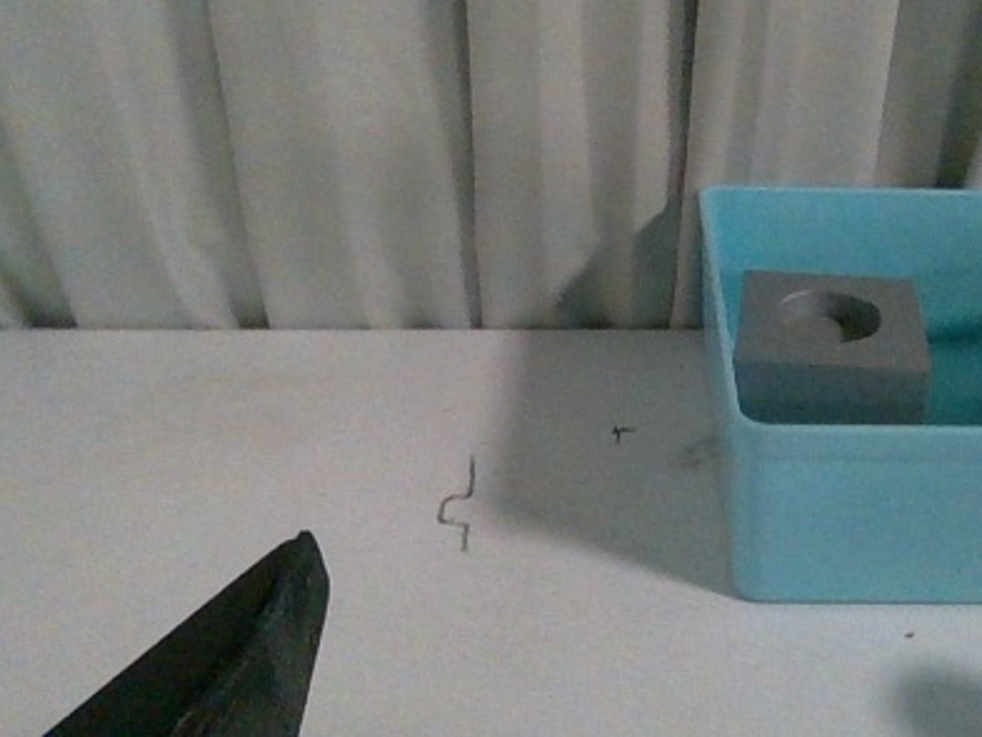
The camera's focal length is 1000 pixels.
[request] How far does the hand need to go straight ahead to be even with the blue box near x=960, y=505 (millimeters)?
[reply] 235
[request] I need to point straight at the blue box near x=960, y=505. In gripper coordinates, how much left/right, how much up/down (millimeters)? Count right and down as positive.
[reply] 129, 188
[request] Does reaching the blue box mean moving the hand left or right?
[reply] right
